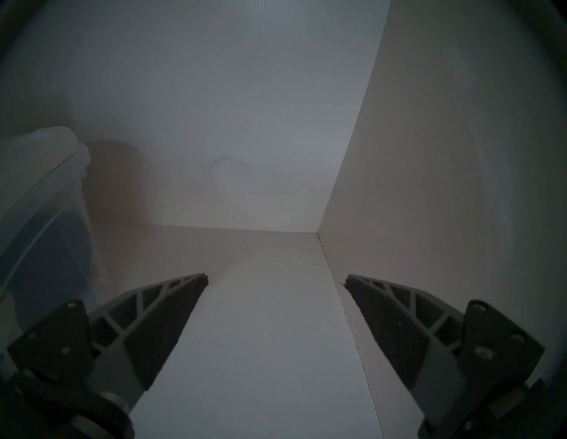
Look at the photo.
Work out how far the surface at (295,230) is from the camera's viewpoint. Answer in millimetres. Reply in plain English. About 496 mm.
Work out how far the surface at (299,319) is from the camera's viewpoint. Answer in millimetres. Reply in plain English. About 328 mm.
Work out how far the surface at (173,369) is from the camera's viewpoint. Answer in millimetres. Reply in plain English. About 240 mm.
Work out how far the surface at (215,291) is from the camera's viewpoint. Answer in millimetres. Reply in plain English. About 344 mm.
Work out how far the surface at (313,113) is from the camera's viewpoint. Answer in millimetres. Reply in plain English. About 339 mm.
Work out how far the surface at (376,380) is from the camera's viewpoint. Answer in millimetres. Reply in plain English. About 252 mm.
Please report the distance between the lens and the surface at (181,83). Answer in millimetres. Reply in plain English. About 291 mm from the camera.
Can you measure the surface at (299,319) to the surface at (215,291)? Answer in millimetres. Reply in plain English. Roughly 142 mm in a straight line.
